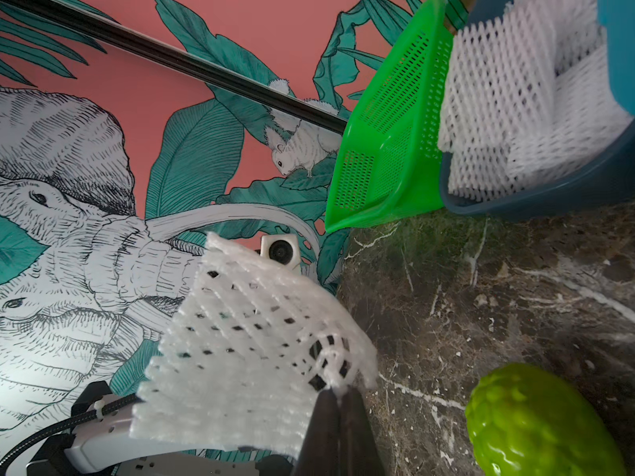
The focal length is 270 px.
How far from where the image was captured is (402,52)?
404 mm

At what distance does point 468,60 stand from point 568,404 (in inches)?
9.96

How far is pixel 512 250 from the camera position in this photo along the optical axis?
0.782 feet

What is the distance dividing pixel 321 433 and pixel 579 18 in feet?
0.899

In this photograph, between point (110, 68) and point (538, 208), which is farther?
point (110, 68)

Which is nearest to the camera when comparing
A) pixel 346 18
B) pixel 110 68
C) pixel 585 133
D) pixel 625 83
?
pixel 625 83

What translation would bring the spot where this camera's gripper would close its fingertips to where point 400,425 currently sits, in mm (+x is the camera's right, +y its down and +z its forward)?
(101, 175, 243)

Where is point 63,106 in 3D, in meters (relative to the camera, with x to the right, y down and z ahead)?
(-0.579, -0.281, 0.664)

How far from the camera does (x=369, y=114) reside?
1.852 feet

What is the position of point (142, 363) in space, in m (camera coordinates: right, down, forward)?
(-0.434, 0.293, 0.695)

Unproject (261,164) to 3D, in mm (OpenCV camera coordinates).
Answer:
(-152, -189, 761)

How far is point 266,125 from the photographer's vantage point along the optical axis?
768 mm

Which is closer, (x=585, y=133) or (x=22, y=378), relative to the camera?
(x=585, y=133)

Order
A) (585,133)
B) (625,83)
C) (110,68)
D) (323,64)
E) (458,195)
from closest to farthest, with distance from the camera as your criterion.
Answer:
(625,83) < (585,133) < (458,195) < (323,64) < (110,68)

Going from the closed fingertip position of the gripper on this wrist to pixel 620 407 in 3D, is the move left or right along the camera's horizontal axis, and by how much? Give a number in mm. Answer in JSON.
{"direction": "right", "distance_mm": 173}

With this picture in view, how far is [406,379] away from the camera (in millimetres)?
347

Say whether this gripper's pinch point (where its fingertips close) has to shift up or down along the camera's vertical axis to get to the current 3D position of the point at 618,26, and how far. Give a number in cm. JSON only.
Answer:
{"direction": "up", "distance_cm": 13.4}

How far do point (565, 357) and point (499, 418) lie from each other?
0.266 feet

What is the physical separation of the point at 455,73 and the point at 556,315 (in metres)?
0.209

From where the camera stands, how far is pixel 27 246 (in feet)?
2.102

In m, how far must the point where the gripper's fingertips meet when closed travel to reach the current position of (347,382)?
0.010

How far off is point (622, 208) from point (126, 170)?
33.72 inches

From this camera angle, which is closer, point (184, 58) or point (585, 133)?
point (585, 133)

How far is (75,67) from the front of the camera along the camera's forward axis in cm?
67.2

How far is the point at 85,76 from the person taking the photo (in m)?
0.676

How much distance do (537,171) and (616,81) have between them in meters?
0.122

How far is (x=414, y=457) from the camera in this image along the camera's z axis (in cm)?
29.9
